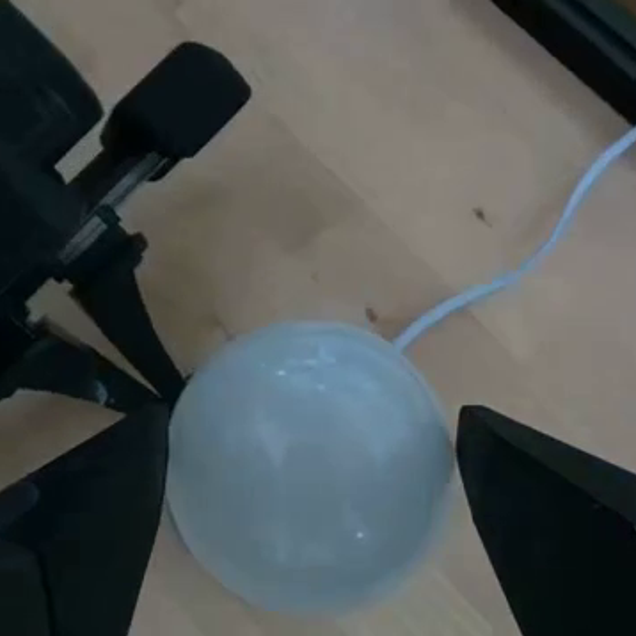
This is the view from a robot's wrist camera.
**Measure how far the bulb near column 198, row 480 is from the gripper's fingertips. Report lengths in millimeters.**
26 millimeters

